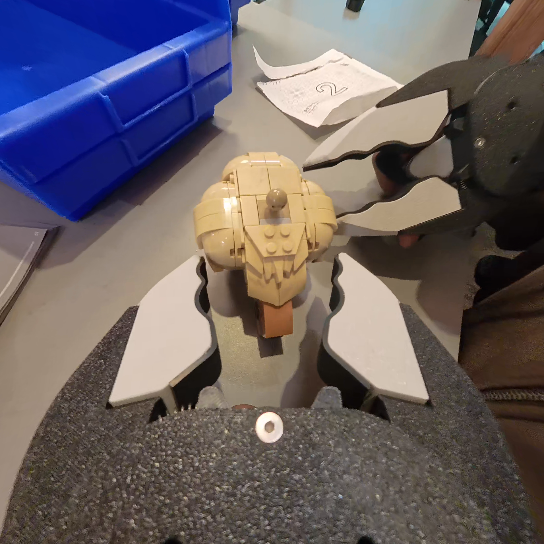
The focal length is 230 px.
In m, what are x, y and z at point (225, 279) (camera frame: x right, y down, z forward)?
(-0.035, 0.005, 0.174)

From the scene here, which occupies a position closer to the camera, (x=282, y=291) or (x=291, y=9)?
(x=282, y=291)

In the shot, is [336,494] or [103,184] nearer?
[336,494]

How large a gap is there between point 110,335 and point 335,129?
0.31 m

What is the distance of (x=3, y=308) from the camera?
14.1cm

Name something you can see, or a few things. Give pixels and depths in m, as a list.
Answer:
- blue bin (111,96): 0.139 m
- dark booklet (19,264): 0.154 m
- tan brick-built model (263,223): 0.109 m
- grey table (87,294): 0.156 m
- white paper sheet (320,87): 0.310 m

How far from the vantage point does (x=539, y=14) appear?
921 mm

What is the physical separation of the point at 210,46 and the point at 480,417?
0.897 ft

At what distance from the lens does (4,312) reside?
0.14m

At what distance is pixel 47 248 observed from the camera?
16.6 cm

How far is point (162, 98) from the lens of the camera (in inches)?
6.69

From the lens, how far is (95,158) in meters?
0.15

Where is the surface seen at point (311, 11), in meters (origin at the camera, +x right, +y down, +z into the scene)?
(0.115, -0.739, 0.649)

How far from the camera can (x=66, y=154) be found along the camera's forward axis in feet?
0.43

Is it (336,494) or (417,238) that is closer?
(336,494)

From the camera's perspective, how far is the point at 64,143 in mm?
129

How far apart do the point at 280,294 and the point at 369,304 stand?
0.140 ft
